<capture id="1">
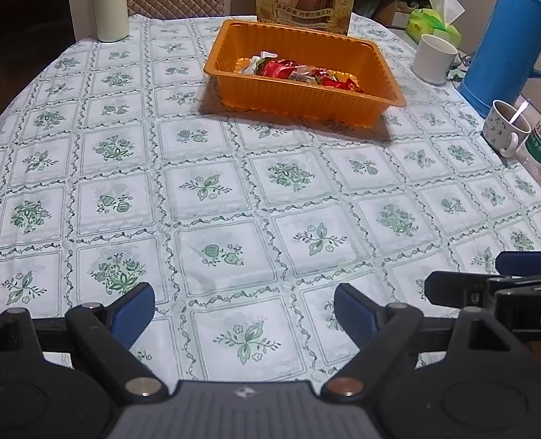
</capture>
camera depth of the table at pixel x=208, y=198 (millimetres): 365
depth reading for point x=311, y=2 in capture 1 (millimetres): 568
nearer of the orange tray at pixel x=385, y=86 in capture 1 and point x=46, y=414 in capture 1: point x=46, y=414 in capture 1
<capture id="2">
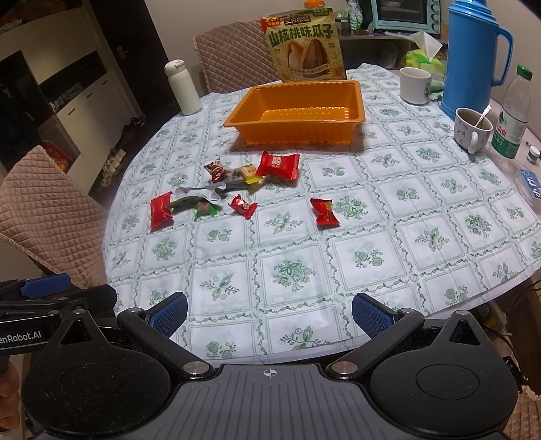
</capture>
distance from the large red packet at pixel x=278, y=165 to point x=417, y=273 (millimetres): 270
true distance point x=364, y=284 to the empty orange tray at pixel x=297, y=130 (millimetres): 315
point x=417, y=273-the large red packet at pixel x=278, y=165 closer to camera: point x=417, y=273
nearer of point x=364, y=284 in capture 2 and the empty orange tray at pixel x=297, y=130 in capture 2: point x=364, y=284 in capture 2
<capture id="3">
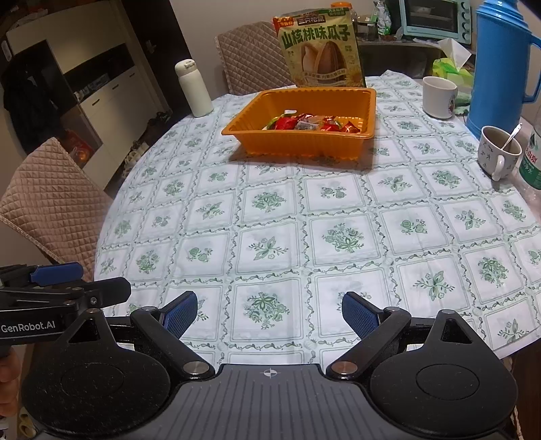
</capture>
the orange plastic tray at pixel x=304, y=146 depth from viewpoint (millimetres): 426
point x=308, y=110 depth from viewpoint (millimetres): 535
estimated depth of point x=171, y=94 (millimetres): 2843
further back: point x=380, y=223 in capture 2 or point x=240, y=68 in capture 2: point x=240, y=68 in capture 2
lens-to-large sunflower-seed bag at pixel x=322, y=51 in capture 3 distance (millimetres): 483
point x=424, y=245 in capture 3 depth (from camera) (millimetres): 285
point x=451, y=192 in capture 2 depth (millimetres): 341
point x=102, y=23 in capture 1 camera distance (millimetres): 536
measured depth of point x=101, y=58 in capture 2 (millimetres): 1991
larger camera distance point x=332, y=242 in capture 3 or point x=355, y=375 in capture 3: point x=332, y=242 in capture 3
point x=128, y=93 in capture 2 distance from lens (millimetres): 2554
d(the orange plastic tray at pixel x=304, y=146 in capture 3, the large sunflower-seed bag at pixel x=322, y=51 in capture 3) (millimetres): 296
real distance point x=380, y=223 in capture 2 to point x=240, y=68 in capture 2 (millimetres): 1240
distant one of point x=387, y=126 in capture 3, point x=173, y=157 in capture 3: point x=173, y=157 in capture 3
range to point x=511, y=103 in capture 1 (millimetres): 559
